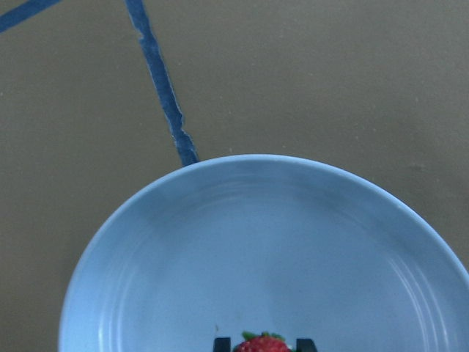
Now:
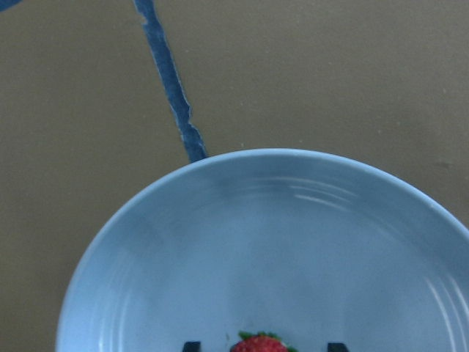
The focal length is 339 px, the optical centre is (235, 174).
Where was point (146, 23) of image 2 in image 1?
[142, 38]
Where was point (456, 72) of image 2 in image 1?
[427, 83]
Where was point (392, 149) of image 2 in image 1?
[368, 154]
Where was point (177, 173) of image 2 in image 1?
[169, 177]
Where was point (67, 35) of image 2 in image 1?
[70, 49]
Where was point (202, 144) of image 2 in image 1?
[194, 149]
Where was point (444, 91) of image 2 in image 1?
[416, 100]
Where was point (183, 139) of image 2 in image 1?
[176, 145]
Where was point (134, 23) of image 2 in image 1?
[131, 38]
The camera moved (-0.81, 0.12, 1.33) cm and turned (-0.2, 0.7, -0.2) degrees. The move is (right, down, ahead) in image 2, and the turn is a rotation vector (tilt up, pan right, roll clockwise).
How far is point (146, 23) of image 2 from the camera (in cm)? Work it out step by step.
Match in image 1: (142, 38)
Lens distortion: small
With the camera's turn undone = (142, 38) rotated by (0.2, -0.7, 0.2) degrees = (138, 36)
Parallax in y = 36 - 23 = 13 px
Pixels from centre = 36 - 174 = -138 px
Depth = (focal length · move down - pixels from centre · move ahead) / parallax = (339 · 0.12 - (-138) · 1.33) / 13 = (40.68 - (-183.54)) / 13 = 224.22 / 13 = 17.2 cm
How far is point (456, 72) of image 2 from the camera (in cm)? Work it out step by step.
Match in image 1: (427, 83)
Lens distortion: small
With the camera's turn undone = (427, 83) rotated by (0.2, -0.7, 0.2) degrees = (422, 83)
Parallax in x = 422 - 456 = -34 px
Pixels from centre = 422 - 235 = 187 px
Depth = (focal length · move right - pixels from centre · move ahead) / parallax = (339 · (-0.81) - 187 · 1.33) / (-34) = (-274.59 - 248.71) / (-34) = -523.3 / (-34) = 15.4 cm
